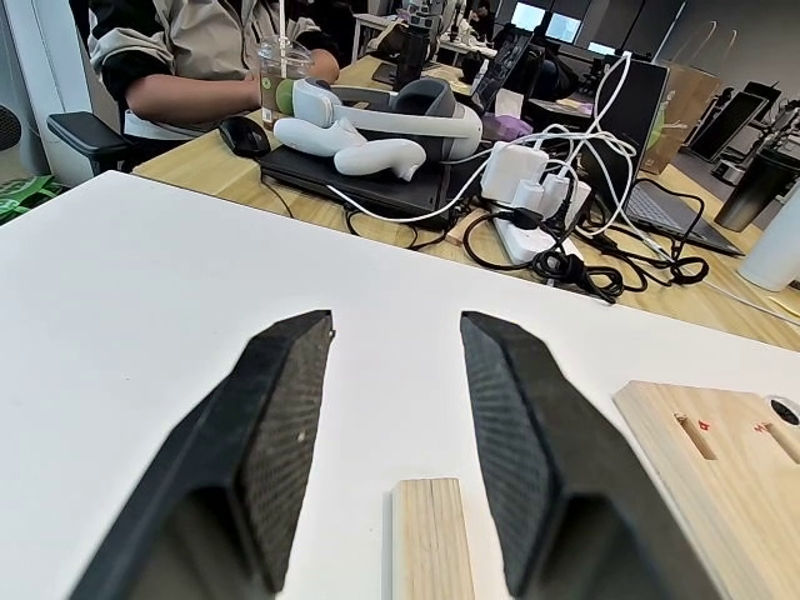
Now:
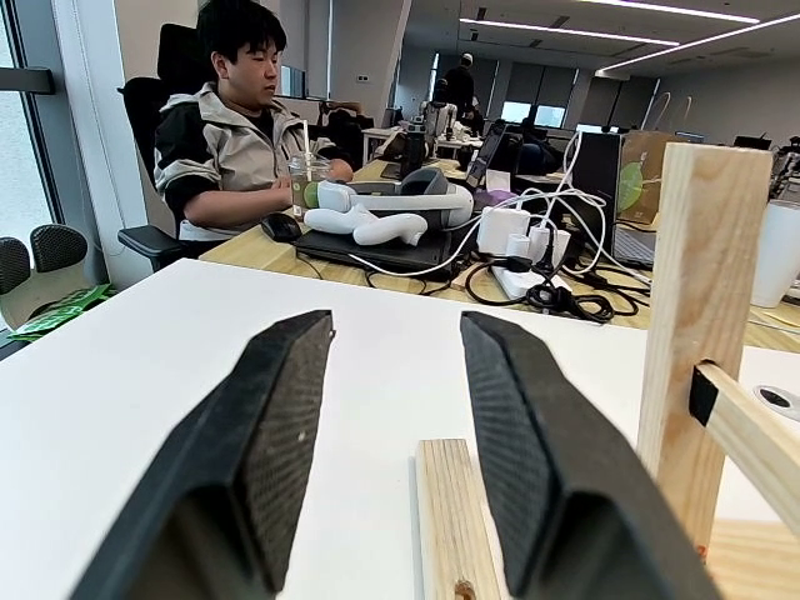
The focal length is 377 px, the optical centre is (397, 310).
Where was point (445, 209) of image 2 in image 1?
[448, 137]
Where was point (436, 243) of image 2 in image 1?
[433, 179]
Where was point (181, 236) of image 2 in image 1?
[127, 130]
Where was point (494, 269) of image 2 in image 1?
[497, 221]
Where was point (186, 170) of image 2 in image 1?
[128, 43]
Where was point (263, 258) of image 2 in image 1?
[219, 177]
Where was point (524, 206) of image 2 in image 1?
[543, 147]
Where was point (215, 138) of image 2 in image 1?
[166, 3]
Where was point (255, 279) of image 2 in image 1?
[205, 210]
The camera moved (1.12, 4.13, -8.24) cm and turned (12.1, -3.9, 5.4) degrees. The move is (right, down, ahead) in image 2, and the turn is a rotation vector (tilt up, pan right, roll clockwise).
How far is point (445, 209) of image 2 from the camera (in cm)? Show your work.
In image 1: (448, 137)
Lens distortion: small
Without the rotation = (448, 137) rotated by (-12.1, 3.9, -5.4) degrees = (458, 220)
Shift in x = 458 - 445 = 13 px
Pixels from centre = 458 - 397 = 61 px
Depth = (focal length × move right - pixels from centre × move ahead) / shift = (377 × 1.12 - 61 × (-8.24)) / 13 = (422.24 - (-502.64)) / 13 = 924.88 / 13 = 71.1 cm
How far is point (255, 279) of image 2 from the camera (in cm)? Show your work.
In image 1: (205, 210)
Lens distortion: small
Without the rotation = (205, 210) rotated by (-12.1, 3.9, -5.4) degrees = (237, 310)
Shift in y = 310 - 279 = 31 px
Pixels from centre = 310 - 310 = 0 px
Depth = (focal length × move down - pixels from centre × move ahead) / shift = (377 × 4.13 - 0 × (-8.24)) / 31 = (1557.01 - 0) / 31 = 1557.01 / 31 = 50.2 cm
